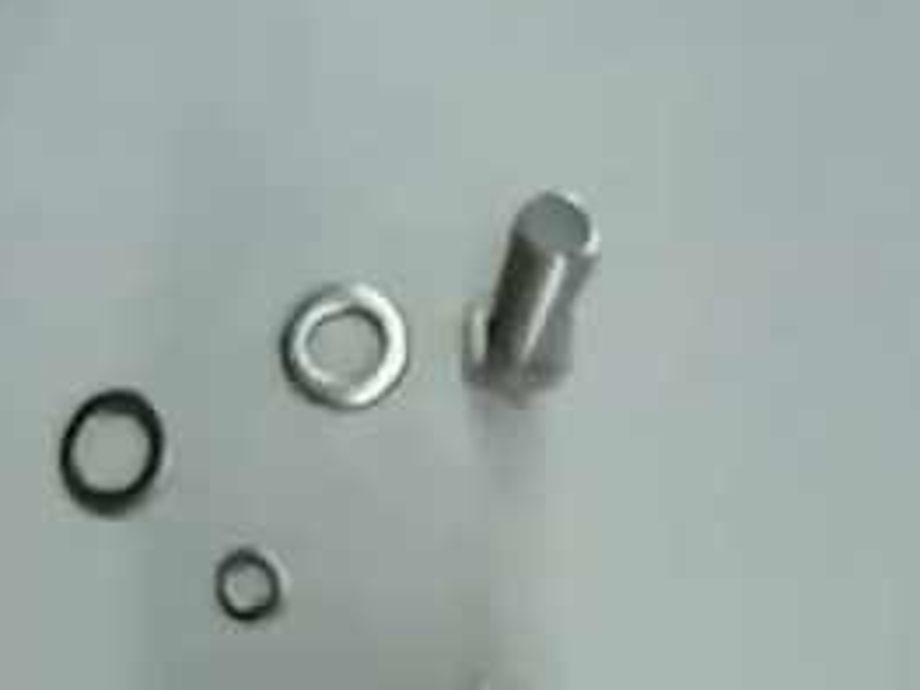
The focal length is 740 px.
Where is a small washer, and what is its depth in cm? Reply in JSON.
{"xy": [330, 390], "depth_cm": 19.9}
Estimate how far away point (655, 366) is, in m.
0.216
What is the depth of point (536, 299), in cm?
16.2
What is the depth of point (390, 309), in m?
0.208
